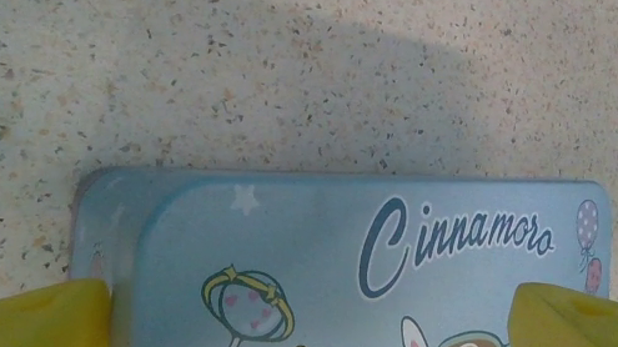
Prompt: Looking at this photo, what's the depth of the pale blue cartoon tin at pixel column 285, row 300 (centimetres)?
Response: 10

